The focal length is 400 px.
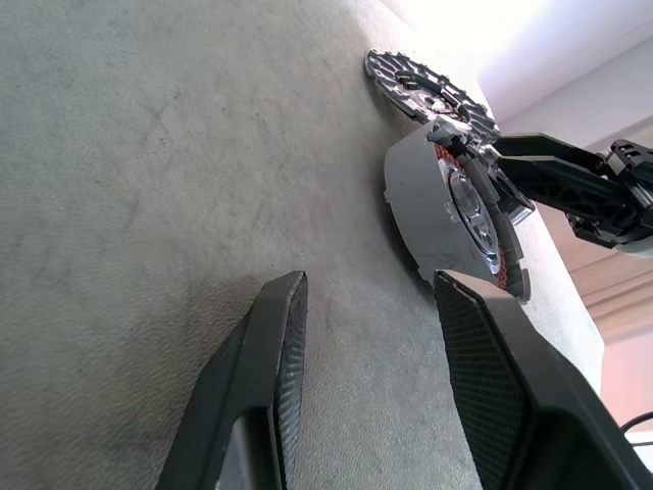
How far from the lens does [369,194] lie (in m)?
0.169

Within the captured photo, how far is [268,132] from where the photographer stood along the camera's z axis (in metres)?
0.130

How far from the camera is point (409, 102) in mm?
226

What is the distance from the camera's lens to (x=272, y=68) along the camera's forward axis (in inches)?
5.98

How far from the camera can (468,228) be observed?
156mm

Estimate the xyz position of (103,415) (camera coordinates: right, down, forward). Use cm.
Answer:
(-3.7, 2.8, 6.6)

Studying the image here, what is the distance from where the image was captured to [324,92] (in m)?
0.177

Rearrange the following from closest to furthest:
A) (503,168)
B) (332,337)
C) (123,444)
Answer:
1. (123,444)
2. (332,337)
3. (503,168)

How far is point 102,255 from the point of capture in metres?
0.075

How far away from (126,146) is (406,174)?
11.0 centimetres

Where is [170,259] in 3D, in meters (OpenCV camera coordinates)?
(-0.033, 0.003, 0.084)

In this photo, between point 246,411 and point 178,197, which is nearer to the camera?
point 246,411

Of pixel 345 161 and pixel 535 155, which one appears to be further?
pixel 535 155

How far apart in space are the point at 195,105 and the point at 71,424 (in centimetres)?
8.4

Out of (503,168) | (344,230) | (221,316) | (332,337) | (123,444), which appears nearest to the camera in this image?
(123,444)

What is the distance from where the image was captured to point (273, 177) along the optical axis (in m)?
0.124

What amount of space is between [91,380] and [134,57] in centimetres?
8.0

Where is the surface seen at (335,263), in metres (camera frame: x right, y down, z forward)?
(0.002, 0.005, 0.131)

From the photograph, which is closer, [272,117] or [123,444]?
[123,444]

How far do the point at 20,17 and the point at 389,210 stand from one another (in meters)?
0.136

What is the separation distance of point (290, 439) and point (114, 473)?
3.1 centimetres

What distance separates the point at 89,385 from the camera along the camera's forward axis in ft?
0.217
